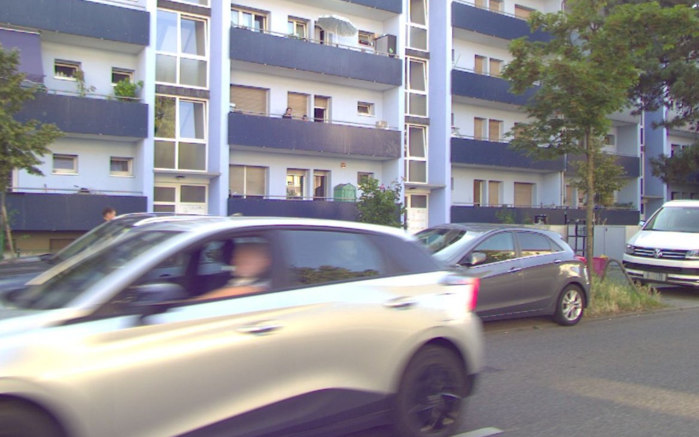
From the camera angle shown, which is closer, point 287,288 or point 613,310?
point 287,288

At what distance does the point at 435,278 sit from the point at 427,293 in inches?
6.7

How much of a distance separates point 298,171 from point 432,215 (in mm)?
6484

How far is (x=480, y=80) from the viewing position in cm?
2623

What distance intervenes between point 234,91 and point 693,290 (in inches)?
580

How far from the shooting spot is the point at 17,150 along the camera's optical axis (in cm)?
1167

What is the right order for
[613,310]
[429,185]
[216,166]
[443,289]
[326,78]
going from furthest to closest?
1. [429,185]
2. [326,78]
3. [216,166]
4. [613,310]
5. [443,289]

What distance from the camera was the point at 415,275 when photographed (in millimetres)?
5061

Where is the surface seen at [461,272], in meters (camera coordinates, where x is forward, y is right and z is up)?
(4.42, 0.80, -0.38)

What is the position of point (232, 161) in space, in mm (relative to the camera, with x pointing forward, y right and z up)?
(20424, -4144, 1936)

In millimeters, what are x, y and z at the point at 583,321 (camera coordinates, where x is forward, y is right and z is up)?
(9642, 3587, -1528)

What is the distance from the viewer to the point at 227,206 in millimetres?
19132

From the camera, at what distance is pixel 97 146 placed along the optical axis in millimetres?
17664

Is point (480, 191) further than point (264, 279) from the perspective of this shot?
Yes

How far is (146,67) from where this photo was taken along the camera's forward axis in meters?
17.6

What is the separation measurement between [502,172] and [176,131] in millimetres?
16151

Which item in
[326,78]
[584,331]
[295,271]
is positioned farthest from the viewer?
[326,78]

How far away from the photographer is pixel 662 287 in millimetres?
14025

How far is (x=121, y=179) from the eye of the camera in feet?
59.4

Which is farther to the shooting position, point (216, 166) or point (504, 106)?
point (504, 106)

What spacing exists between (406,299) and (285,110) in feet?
58.6

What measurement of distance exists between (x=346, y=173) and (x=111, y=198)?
9.58 metres

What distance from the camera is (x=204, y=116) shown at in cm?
1981
